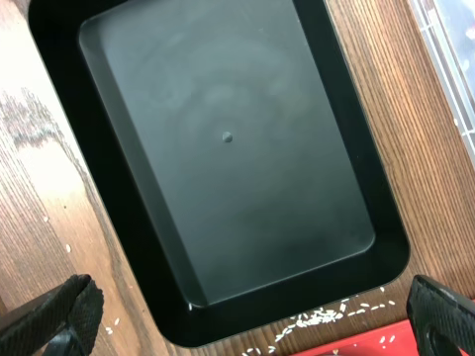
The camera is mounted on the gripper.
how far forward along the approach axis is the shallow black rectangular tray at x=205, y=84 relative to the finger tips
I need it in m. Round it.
0.19
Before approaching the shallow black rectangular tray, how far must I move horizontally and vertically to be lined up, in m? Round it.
0.04 to the left, 0.03 up
